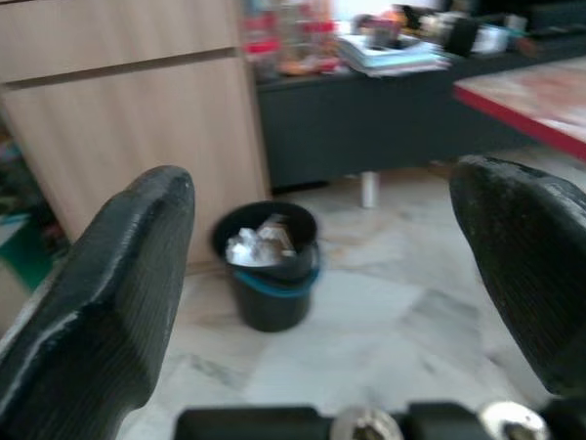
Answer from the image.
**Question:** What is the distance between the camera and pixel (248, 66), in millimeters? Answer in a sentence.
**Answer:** Seen from the camera, pixel (248, 66) lies at a depth of 906 millimeters.

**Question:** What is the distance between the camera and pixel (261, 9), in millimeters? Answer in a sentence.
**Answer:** Seen from the camera, pixel (261, 9) lies at a depth of 1023 millimeters.

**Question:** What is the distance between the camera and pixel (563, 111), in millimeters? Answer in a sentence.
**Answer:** Seen from the camera, pixel (563, 111) lies at a depth of 370 millimeters.

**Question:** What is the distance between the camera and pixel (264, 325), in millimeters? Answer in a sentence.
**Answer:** Seen from the camera, pixel (264, 325) lies at a depth of 1028 millimeters.

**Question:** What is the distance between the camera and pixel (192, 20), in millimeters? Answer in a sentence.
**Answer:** Seen from the camera, pixel (192, 20) lies at a depth of 831 millimeters.

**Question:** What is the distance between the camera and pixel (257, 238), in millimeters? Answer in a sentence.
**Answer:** Seen from the camera, pixel (257, 238) lies at a depth of 995 millimeters.

